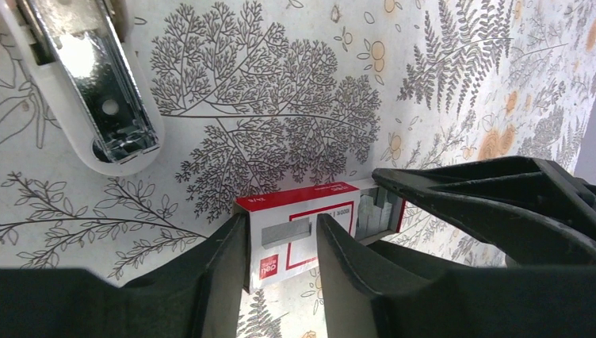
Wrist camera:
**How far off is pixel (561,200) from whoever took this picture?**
0.137 metres

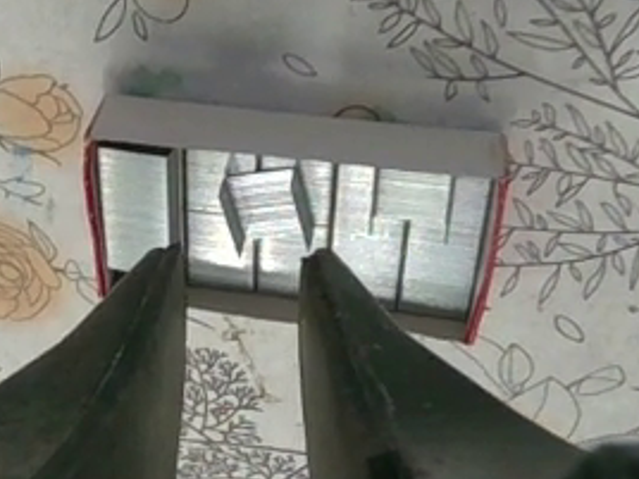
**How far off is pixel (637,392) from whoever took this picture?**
0.204 metres

